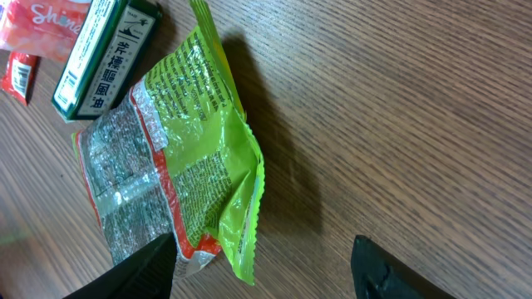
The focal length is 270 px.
tool tip to the snack packet near (169, 154), in tool frame
Use centimeters. Round it.
6 centimetres left, 0 centimetres up, 7 centimetres forward.
